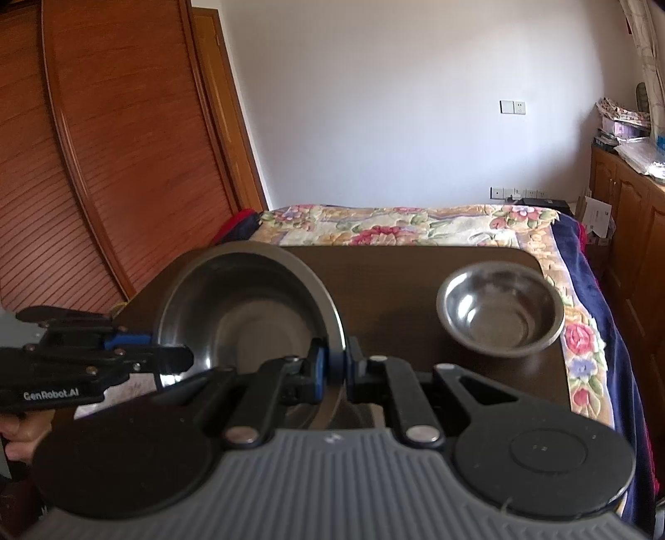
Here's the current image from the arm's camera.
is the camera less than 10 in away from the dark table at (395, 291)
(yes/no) no
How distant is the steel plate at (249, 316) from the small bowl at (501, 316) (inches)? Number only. 10
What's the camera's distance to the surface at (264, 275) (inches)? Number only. 6
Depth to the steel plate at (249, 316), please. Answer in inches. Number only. 7
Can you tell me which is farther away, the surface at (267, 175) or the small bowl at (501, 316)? surface at (267, 175)
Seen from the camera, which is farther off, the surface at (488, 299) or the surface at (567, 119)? surface at (567, 119)
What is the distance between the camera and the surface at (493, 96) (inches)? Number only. 60
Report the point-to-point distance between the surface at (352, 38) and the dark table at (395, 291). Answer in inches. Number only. 78
